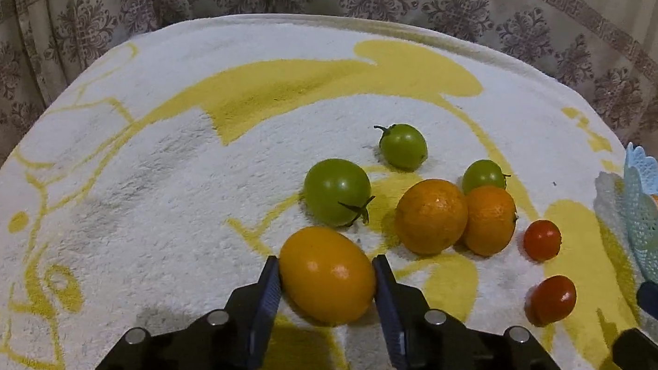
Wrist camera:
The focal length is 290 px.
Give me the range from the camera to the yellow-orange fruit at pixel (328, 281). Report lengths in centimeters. About 10.3 centimeters from the camera.
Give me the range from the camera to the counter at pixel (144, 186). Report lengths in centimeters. About 14.5 centimeters from the camera.
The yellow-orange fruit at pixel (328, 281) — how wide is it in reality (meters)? 0.044 meters, roughly.
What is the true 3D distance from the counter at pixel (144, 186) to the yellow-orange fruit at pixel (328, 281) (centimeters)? 12.2 centimeters
